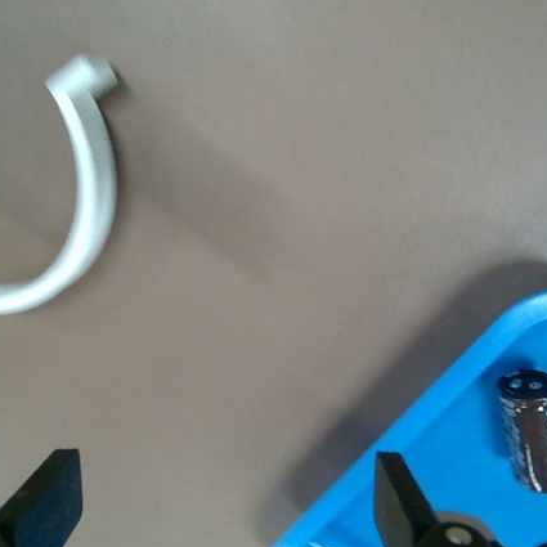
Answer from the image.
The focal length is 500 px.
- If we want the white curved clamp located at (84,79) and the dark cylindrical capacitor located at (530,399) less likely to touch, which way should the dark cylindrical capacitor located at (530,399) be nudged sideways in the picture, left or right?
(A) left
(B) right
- B
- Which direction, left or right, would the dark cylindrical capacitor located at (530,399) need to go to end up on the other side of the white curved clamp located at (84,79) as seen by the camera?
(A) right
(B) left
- B
